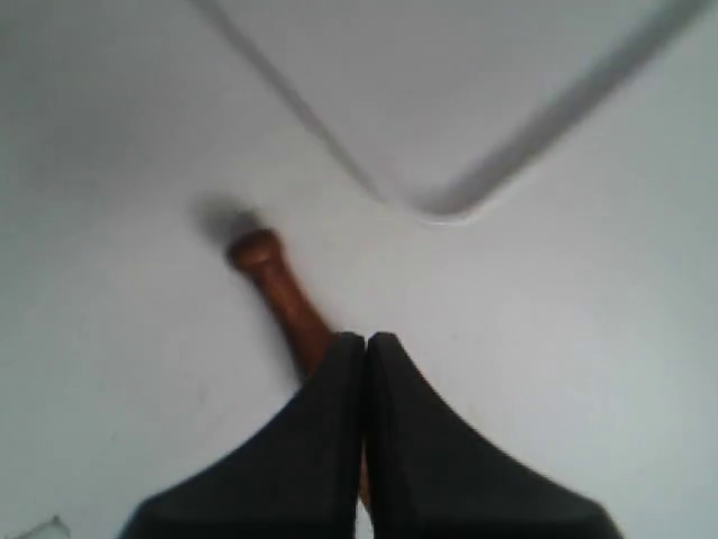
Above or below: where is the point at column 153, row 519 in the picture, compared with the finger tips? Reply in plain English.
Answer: The point at column 153, row 519 appears below the finger tips in the picture.
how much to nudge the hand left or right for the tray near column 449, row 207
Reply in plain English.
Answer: It comes to 4.1 centimetres right.
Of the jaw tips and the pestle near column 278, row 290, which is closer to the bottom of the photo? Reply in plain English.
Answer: The jaw tips are closer to the bottom edge than the pestle near column 278, row 290.
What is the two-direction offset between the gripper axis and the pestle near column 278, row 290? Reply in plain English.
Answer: It's 3.5 centimetres left and 2.7 centimetres down in the gripper's frame.
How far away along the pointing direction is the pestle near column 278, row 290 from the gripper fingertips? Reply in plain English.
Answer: Looks like 11.8 centimetres.
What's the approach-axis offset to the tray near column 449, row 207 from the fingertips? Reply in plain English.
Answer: Close to 13.9 centimetres.
